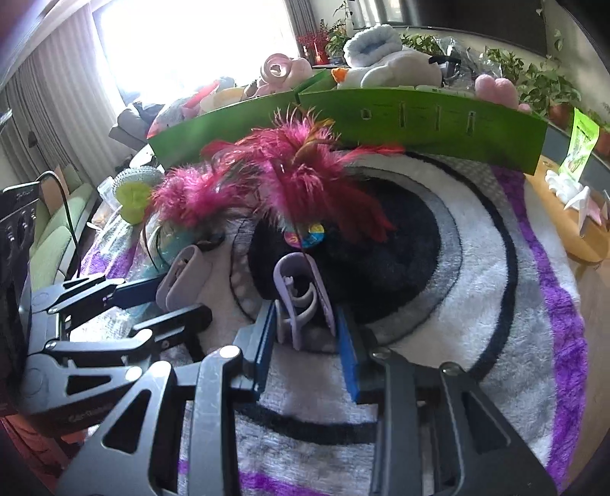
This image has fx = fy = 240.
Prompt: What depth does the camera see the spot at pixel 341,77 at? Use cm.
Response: Approx. 21.3 cm.

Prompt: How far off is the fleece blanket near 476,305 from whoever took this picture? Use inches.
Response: Approx. 4.1 in.

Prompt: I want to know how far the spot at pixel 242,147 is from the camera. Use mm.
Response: Approx. 125 mm.

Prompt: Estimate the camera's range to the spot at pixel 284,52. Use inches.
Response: Approx. 74.9 in.

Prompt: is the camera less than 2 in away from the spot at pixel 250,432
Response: Nope.

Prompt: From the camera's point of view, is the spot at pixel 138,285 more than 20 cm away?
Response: Nope.

